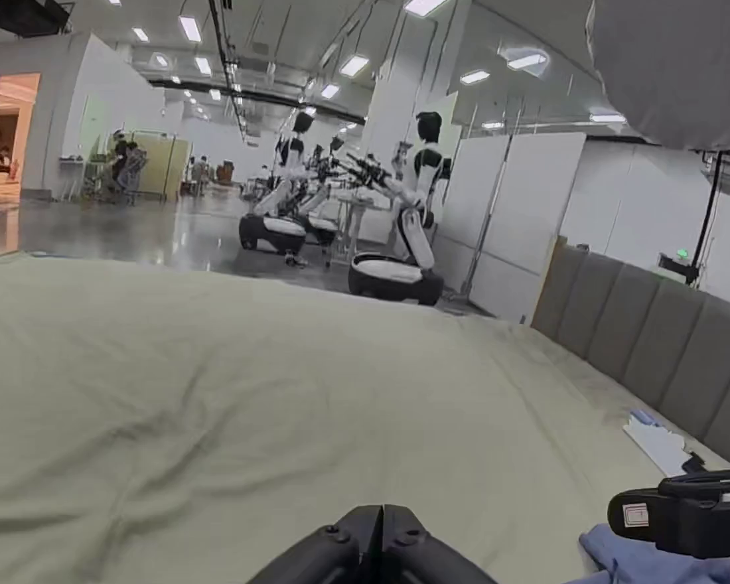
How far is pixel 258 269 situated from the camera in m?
3.318

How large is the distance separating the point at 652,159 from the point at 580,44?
2733 mm

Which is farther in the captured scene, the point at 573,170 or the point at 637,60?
the point at 573,170

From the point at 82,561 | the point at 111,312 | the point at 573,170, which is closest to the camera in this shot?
the point at 82,561

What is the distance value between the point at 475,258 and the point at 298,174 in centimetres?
198.3

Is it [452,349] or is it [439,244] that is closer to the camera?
[452,349]

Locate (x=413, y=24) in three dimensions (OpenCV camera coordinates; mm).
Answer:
(762, -4696, 5539)

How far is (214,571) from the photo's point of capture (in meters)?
0.217

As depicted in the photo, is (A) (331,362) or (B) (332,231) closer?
(A) (331,362)

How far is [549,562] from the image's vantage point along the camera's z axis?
0.933ft

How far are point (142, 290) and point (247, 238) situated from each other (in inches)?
126.68

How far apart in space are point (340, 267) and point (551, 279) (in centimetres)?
293.6

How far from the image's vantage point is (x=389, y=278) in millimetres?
2706

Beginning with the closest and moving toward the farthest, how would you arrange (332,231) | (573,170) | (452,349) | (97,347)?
(97,347)
(452,349)
(573,170)
(332,231)

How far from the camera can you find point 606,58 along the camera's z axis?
1151mm

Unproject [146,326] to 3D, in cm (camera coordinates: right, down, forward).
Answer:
(-39.3, 5.1, 60.8)

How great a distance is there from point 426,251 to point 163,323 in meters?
2.438

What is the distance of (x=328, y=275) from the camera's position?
3608 millimetres

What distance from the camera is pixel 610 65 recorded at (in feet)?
3.776

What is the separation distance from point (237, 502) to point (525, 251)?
10.318ft

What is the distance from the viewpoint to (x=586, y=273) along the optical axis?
1126 millimetres

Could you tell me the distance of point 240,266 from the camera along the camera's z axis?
10.971 ft

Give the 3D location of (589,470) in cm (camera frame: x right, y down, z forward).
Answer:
(34.9, 26.7, 46.8)
